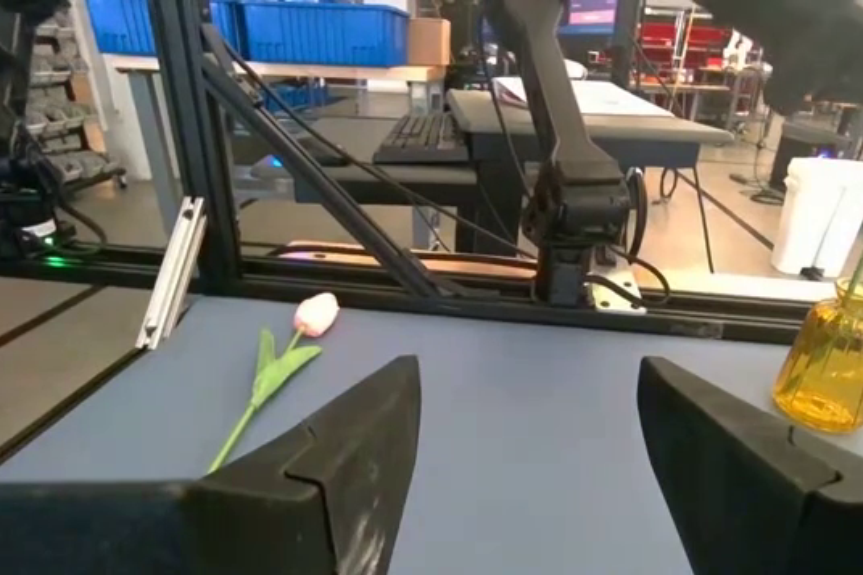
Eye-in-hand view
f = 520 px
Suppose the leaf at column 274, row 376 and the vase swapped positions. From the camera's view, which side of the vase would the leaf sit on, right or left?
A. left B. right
B

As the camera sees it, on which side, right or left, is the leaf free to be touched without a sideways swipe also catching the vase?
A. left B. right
A

